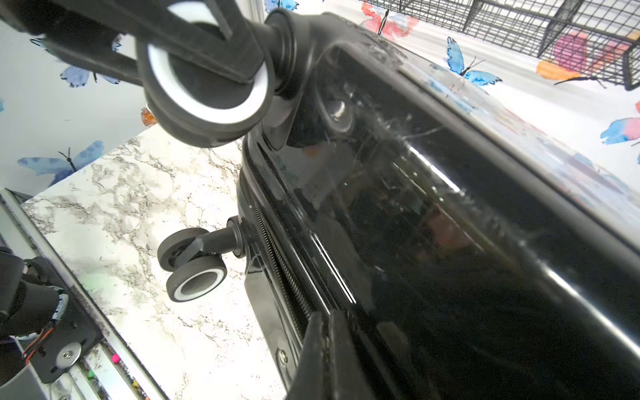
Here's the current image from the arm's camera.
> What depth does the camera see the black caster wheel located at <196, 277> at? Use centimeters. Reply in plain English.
20.7 centimetres, roughly.
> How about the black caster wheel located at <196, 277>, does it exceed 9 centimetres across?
No
